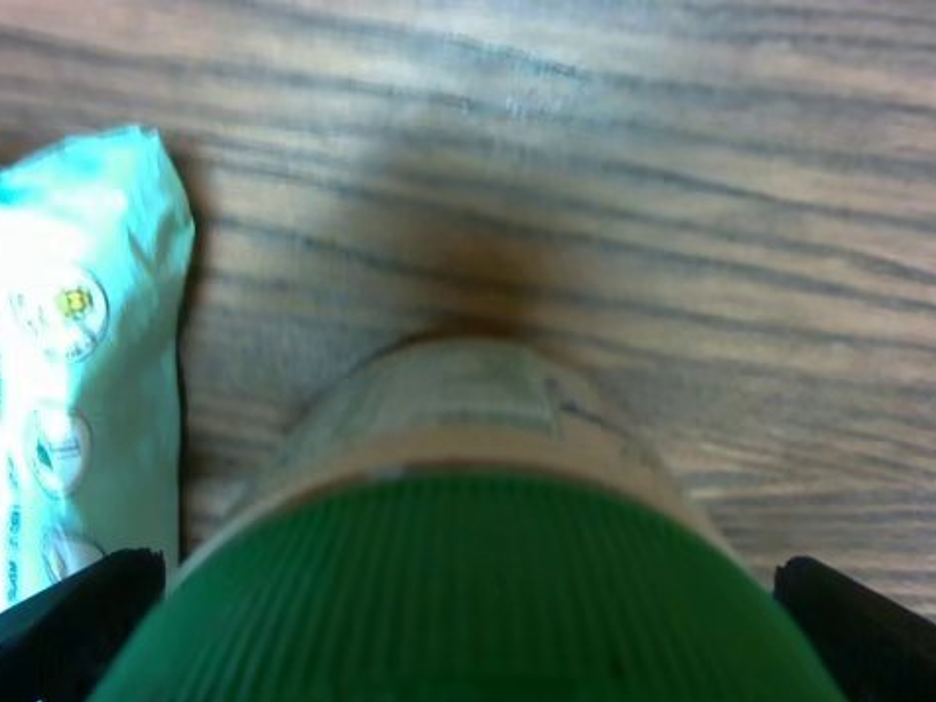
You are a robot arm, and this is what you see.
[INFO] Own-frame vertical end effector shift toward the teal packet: Up
